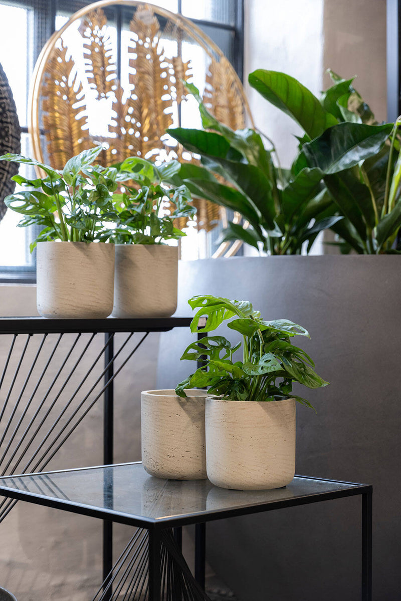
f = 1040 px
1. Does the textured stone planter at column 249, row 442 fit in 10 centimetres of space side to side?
No
